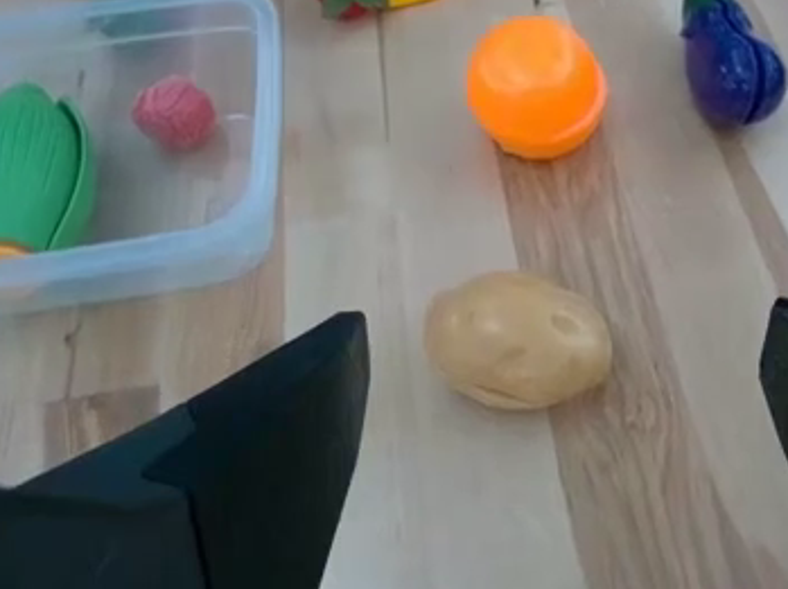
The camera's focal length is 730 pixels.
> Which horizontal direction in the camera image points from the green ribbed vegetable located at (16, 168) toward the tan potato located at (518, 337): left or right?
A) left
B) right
B)
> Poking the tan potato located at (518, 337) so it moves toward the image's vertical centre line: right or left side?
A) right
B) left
A)
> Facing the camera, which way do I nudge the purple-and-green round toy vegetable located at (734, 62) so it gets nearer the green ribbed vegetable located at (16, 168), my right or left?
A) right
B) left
A)
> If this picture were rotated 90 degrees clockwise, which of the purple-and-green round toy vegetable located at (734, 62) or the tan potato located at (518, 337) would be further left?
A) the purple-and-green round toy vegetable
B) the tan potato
B)
